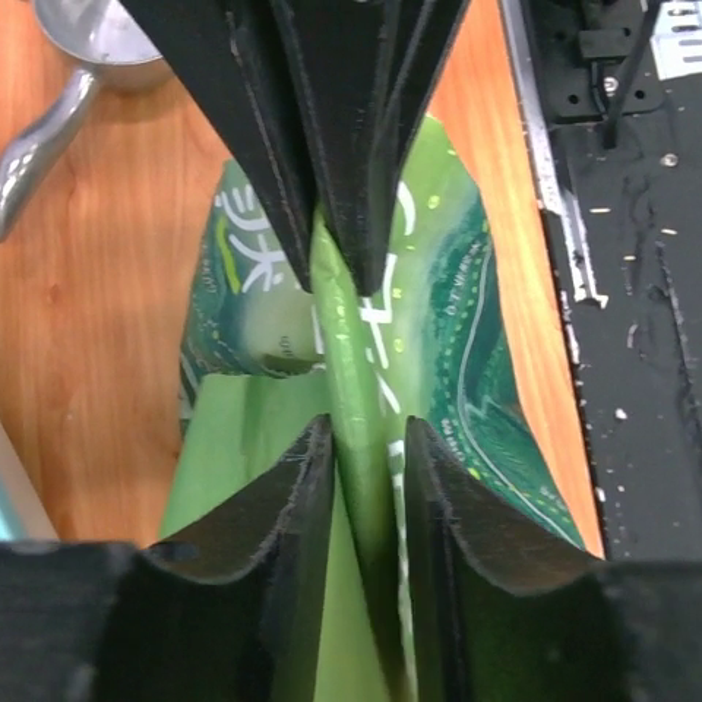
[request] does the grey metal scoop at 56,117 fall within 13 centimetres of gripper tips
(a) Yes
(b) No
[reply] b
